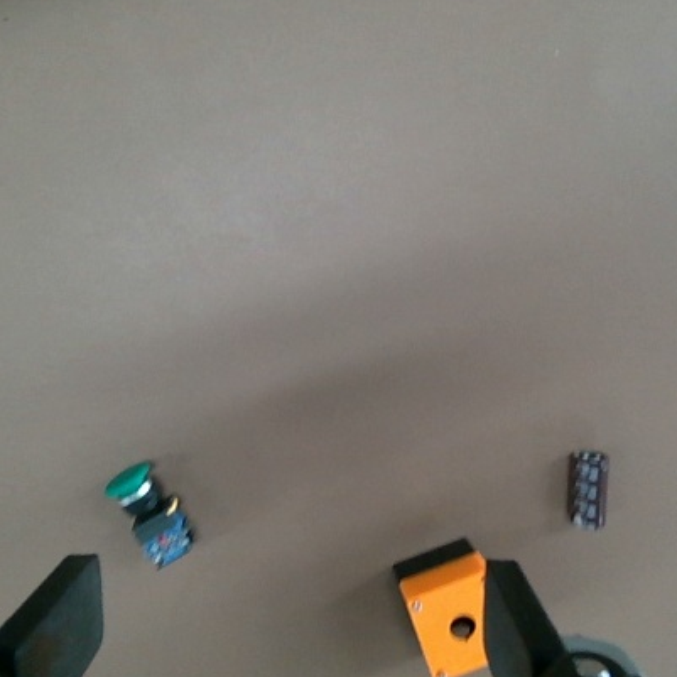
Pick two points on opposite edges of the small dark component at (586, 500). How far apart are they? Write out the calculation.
Physical size ≈ 6.8 cm
Opposite edges: (585, 529), (590, 451)
Size in pixels = sqrt((590 - 585)^2 + (529 - 451)^2) = 78 px
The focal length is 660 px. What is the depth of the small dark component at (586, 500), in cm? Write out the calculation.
Distance from the camera = focal length * physical size / size in pixels = 660 * 6.8 / 78 = 57.5 cm
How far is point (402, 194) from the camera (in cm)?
52.8
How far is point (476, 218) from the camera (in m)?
0.538
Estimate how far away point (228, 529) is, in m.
0.551
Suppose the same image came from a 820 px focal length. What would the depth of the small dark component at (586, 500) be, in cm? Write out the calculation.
Distance from the camera = focal length * physical size / size in pixels = 820 * 6.8 / 78 = 71.5 cm
